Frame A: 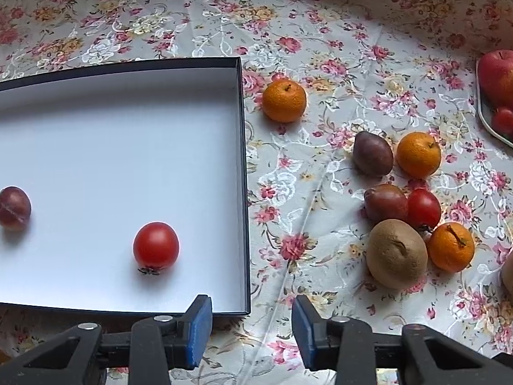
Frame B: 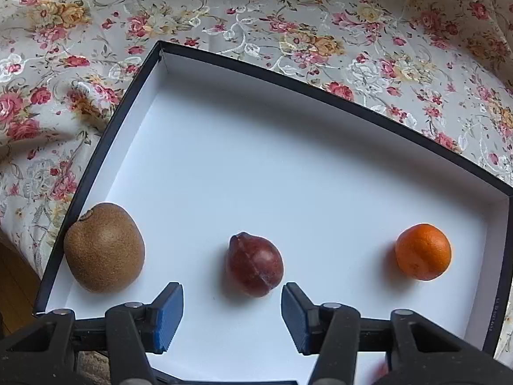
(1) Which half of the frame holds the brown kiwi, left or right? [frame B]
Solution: left
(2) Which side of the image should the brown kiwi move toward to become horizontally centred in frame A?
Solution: left
